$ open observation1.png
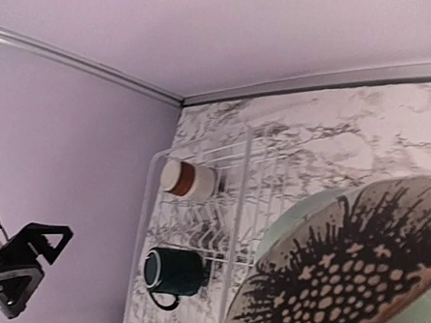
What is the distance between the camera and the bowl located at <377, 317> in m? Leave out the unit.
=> 0.04
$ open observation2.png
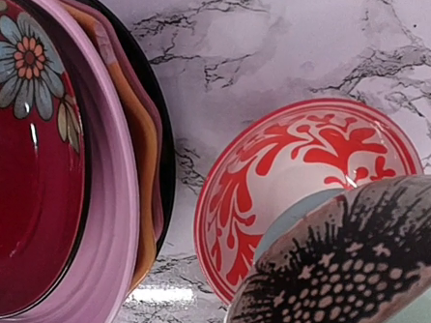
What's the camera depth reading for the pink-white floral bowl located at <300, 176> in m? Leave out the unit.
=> 0.18
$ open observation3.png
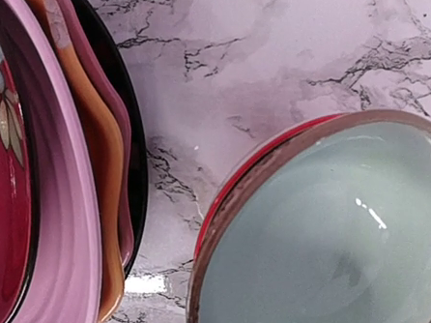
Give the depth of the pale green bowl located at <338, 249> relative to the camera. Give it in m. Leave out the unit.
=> 0.15
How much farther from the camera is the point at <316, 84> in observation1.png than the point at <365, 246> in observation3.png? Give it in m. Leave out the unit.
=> 0.36
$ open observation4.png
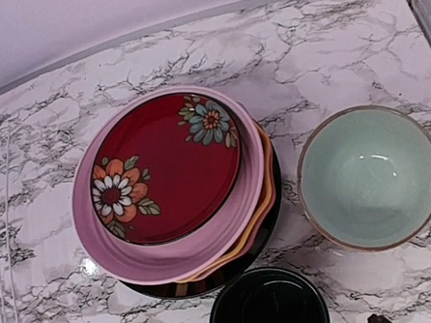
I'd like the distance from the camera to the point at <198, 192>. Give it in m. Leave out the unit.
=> 0.29
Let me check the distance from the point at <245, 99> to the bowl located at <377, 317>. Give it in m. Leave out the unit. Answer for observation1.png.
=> 0.63
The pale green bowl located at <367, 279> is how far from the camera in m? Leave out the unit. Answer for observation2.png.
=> 0.05
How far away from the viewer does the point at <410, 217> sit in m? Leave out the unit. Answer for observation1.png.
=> 0.05
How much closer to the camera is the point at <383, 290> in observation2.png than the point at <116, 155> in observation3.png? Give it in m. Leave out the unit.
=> 0.05
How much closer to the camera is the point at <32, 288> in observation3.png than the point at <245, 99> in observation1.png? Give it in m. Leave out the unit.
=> 0.56
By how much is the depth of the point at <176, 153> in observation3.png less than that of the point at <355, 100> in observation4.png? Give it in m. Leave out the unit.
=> 0.19
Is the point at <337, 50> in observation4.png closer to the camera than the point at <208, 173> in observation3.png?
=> No.
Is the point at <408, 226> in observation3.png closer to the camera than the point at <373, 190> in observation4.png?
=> Yes.
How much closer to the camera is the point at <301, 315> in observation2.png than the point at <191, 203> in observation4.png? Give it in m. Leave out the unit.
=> 0.24
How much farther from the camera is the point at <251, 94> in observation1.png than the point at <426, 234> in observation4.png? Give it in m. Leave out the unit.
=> 0.37
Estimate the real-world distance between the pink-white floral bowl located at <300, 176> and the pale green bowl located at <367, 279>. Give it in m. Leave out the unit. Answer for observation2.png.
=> 0.14
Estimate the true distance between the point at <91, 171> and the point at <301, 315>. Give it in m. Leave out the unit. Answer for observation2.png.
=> 0.09
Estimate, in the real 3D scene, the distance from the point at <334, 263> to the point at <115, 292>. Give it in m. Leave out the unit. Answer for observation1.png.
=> 0.98
